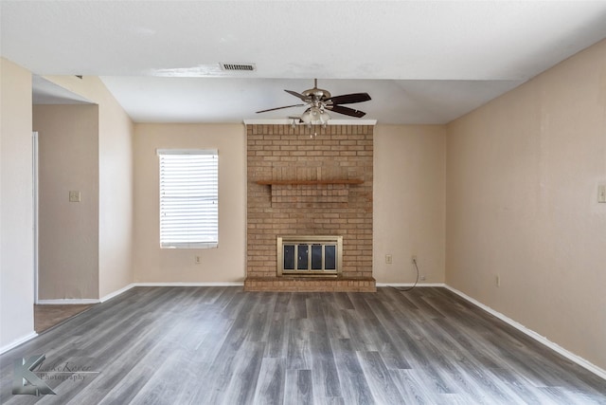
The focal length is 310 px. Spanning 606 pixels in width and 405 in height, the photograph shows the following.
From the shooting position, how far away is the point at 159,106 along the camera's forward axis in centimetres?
430

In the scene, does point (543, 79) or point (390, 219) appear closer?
point (543, 79)

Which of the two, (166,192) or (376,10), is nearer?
(376,10)

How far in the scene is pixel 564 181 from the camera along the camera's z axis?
254cm

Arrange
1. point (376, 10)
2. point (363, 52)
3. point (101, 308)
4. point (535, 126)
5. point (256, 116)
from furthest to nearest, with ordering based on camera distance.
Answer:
point (256, 116) → point (101, 308) → point (535, 126) → point (363, 52) → point (376, 10)

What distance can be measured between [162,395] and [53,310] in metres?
2.48

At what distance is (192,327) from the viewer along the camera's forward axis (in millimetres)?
3074

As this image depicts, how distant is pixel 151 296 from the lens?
13.6 feet

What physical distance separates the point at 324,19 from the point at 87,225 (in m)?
3.60

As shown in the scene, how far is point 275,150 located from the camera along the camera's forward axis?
15.5 feet

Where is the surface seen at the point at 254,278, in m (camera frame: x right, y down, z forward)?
(-0.71, 1.11, 4.59)

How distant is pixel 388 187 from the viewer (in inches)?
188

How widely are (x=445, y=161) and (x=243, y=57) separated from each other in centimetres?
353

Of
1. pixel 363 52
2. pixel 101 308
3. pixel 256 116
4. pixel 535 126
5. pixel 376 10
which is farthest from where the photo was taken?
pixel 256 116

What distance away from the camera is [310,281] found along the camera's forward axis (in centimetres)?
446

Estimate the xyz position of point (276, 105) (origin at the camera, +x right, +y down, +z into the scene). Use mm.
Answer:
(-377, -1350, 4379)

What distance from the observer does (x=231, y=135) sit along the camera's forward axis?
15.6ft

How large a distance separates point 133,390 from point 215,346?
28.1 inches

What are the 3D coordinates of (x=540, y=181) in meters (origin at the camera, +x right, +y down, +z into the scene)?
(2.14, -0.19, 2.83)

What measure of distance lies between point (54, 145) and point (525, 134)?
5191mm

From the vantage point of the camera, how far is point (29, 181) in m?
2.79

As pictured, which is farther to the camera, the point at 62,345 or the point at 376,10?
the point at 62,345

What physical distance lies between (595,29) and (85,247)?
518cm
